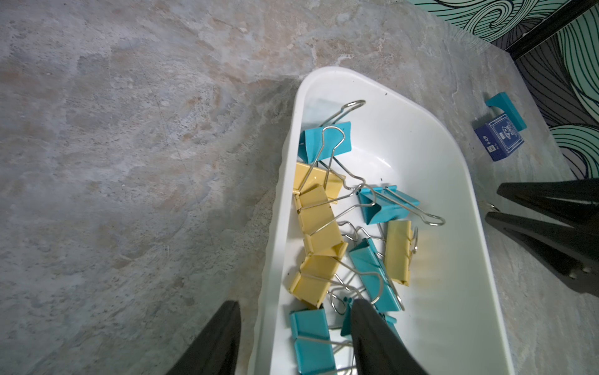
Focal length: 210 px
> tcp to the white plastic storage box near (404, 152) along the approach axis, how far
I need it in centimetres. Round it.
14
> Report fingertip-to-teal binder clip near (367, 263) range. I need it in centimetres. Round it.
10
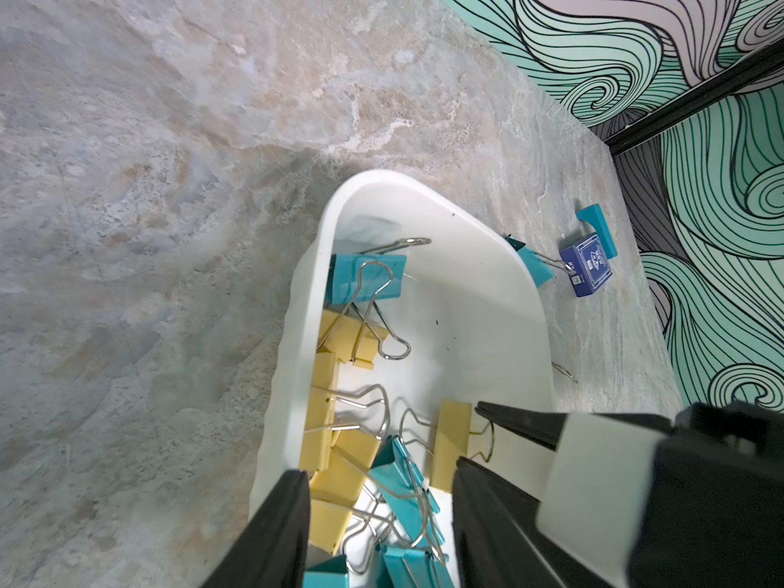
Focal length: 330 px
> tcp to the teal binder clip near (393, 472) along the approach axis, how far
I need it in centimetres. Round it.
6
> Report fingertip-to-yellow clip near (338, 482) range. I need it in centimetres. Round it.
8
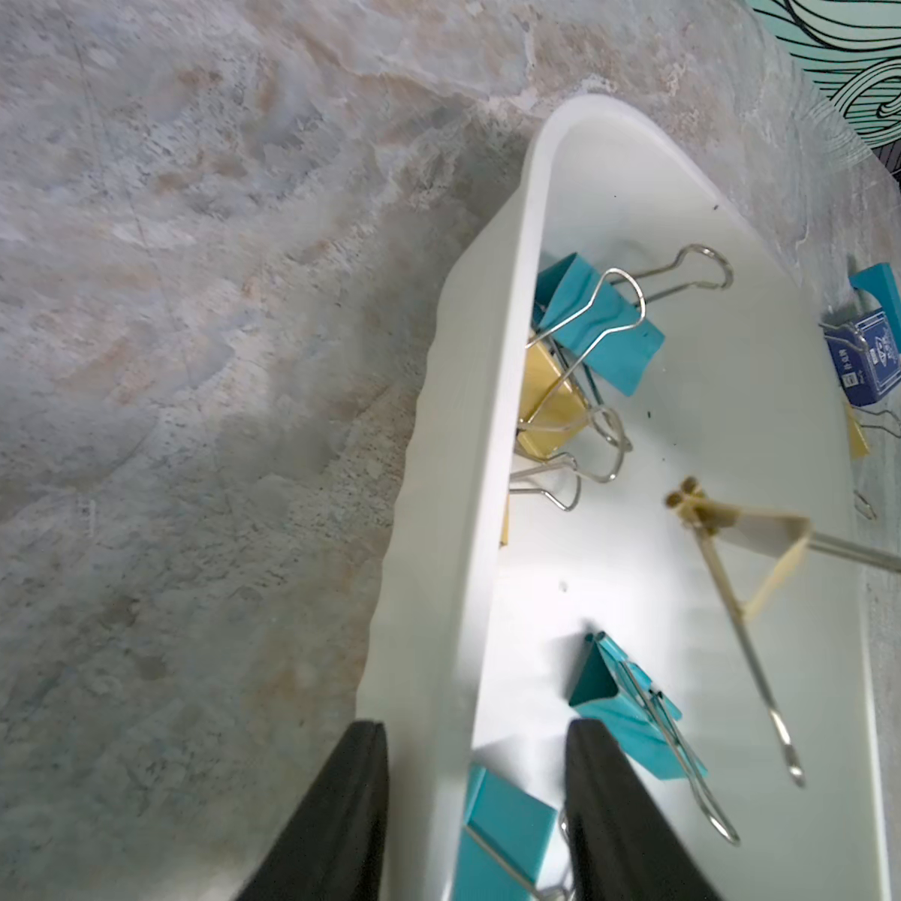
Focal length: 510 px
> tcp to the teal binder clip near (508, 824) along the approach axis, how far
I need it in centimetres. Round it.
2
